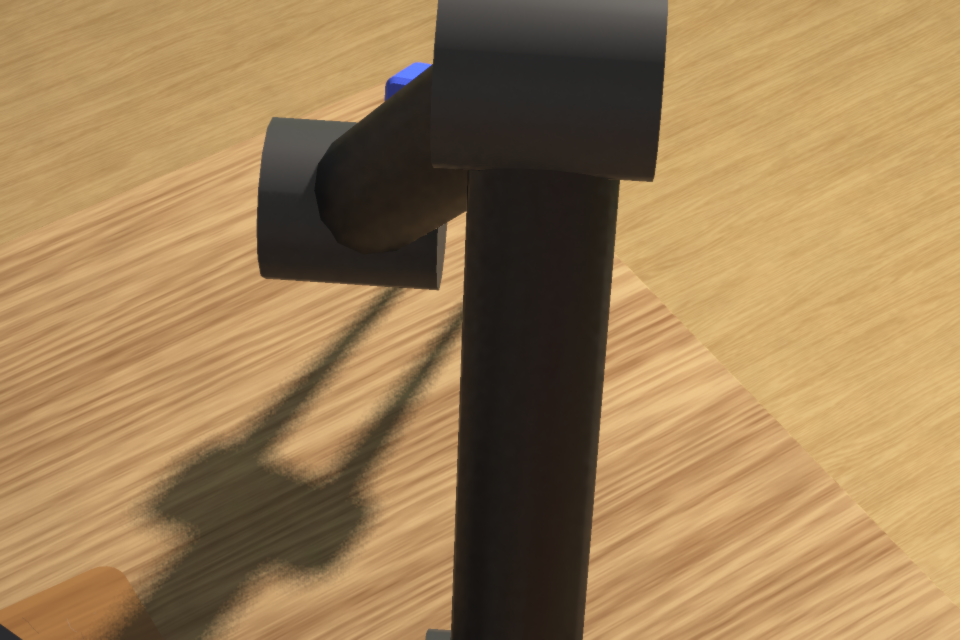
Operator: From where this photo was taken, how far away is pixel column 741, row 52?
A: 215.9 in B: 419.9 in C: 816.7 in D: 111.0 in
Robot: D
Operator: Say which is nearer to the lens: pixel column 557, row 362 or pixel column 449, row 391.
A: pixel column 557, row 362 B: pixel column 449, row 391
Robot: A
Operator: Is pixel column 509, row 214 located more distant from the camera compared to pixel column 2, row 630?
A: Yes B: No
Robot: B
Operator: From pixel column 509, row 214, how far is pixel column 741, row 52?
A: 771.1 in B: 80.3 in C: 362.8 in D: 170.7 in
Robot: B
